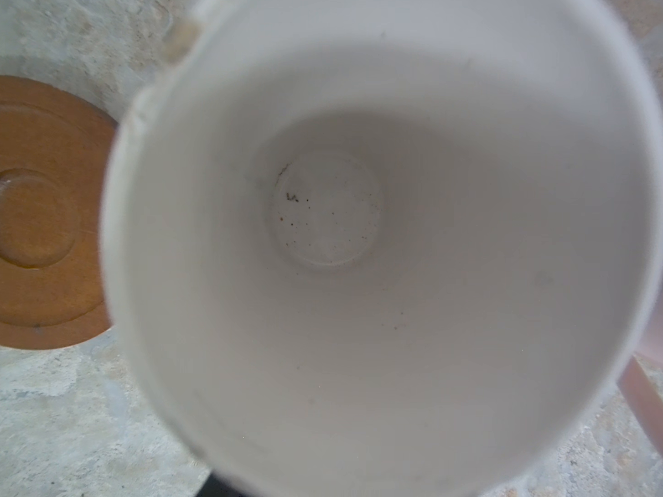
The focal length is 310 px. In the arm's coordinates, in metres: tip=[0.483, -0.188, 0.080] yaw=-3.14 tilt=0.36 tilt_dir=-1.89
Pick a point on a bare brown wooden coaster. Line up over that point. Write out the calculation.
Bare brown wooden coaster: pixel (3, 214)
Spot straight below the gripper: (310, 318)
Offset right in the picture ≈ -0.136 m
Offset up in the picture ≈ 0.054 m
Picture right, in the arm's axes = (cos(yaw), sin(yaw)) = (cos(-3.14), sin(-3.14)) = (-1.000, -0.002)
Picture up, in the arm's axes = (-sin(yaw), cos(yaw)) = (0.002, -1.000)
Move = offset right × picture right + offset up × picture up = -0.136 × (-1.000, -0.002) + 0.054 × (0.002, -1.000) = (0.136, -0.054) m
New position = tip + move = (0.483, -0.188) + (0.136, -0.054) = (0.619, -0.242) m
Length of the move = √(0.136² + (-0.054)²) = 0.146 m
Lined up before the move (within 0.02 m)? 0.146 ≥ 0.02, so no
